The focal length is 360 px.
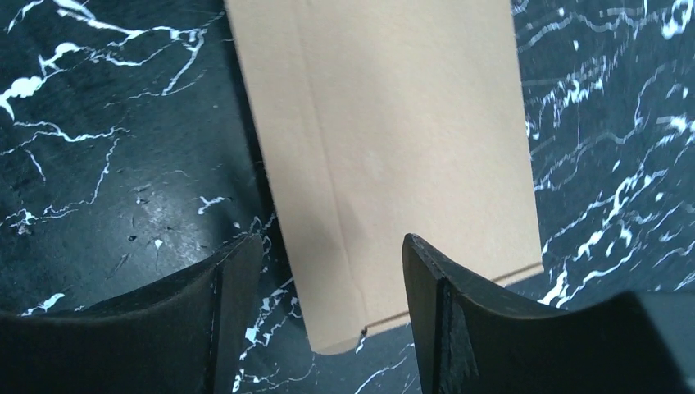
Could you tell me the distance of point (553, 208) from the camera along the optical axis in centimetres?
27.2

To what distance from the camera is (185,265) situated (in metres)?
0.200

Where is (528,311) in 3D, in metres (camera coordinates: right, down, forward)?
(0.034, 0.021, 0.067)

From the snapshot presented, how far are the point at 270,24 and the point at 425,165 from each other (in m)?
0.108

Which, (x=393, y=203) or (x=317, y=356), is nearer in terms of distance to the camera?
(x=393, y=203)

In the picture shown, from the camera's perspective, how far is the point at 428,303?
0.106 metres

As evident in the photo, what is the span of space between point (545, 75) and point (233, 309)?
10.39 inches

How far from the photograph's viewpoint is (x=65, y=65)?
17.5 cm

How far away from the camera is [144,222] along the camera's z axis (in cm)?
19.2

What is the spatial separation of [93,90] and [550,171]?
29.8 cm

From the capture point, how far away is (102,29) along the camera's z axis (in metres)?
0.178

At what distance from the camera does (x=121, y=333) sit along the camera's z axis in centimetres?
5.6

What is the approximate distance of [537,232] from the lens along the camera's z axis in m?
0.230

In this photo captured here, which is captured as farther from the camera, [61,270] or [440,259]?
[61,270]

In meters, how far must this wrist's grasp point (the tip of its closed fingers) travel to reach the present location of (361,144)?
0.062

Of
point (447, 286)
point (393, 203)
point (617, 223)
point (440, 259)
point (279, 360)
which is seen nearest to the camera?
point (447, 286)

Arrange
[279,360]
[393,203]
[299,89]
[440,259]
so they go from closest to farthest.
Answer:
[440,259]
[299,89]
[393,203]
[279,360]

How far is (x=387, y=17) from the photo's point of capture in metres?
0.186

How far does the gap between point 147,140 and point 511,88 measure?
0.211 metres

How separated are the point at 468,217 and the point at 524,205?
0.137 feet

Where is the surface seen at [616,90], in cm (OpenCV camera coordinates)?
(21.3, -8.7, 27.9)

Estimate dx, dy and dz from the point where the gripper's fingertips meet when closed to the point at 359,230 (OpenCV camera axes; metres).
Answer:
(0.014, -0.002, 0.043)

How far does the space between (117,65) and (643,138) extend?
1.252 ft

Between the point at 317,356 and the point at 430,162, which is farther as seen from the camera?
the point at 317,356

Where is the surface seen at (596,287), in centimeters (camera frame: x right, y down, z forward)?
(20.7, 7.2, 29.3)

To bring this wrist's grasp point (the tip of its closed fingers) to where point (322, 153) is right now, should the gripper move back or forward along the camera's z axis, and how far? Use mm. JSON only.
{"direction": "forward", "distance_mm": 33}

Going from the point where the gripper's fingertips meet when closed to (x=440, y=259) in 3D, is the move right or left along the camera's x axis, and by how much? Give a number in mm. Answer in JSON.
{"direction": "right", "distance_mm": 36}
